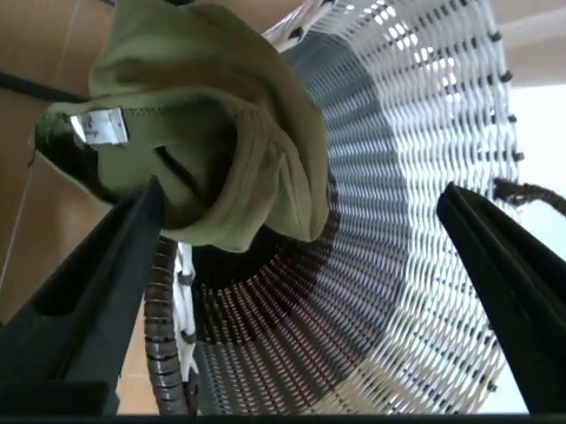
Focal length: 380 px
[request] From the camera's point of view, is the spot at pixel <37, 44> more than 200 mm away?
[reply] Yes
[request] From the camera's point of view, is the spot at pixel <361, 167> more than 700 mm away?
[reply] No
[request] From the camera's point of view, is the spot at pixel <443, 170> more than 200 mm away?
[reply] Yes
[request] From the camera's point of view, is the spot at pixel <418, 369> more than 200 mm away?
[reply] Yes
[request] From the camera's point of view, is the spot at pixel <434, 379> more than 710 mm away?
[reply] No
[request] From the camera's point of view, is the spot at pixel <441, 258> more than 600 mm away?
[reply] No
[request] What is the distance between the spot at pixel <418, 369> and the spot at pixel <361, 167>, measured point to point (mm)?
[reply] Approx. 274 mm
